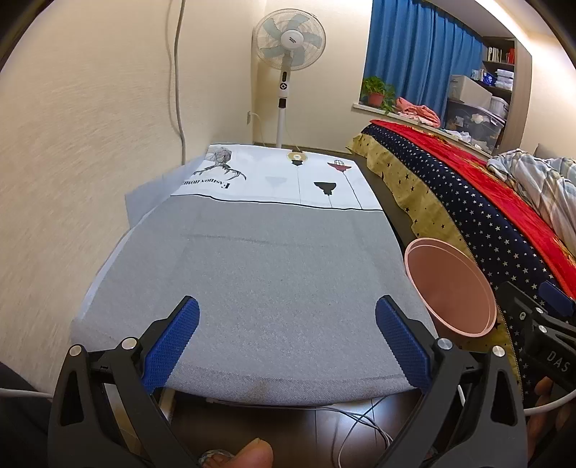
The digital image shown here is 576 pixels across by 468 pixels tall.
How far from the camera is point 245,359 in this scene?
0.200 meters

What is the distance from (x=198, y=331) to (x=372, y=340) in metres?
0.200

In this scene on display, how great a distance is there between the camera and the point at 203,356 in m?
0.193

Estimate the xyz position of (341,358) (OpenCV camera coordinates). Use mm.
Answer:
(58, 132, 208)

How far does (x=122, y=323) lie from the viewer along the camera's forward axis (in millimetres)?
196

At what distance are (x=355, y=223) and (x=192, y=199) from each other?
1.101ft

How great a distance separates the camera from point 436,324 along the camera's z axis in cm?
25.9

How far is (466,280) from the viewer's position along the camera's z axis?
385mm

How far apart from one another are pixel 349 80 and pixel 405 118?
575 mm

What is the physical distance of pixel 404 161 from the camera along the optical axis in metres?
0.731

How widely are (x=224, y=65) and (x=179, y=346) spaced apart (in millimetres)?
871

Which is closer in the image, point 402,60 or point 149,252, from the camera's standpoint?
point 149,252

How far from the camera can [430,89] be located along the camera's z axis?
1.706 meters

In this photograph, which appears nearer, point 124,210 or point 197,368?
point 197,368

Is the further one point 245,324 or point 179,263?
point 179,263

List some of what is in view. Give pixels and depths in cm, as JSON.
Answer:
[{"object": "grey-covered table", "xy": [274, 274], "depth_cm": 30.5}]

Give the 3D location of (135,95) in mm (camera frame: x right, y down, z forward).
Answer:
(-246, -226, 240)

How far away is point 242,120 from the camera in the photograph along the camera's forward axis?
1.117 meters
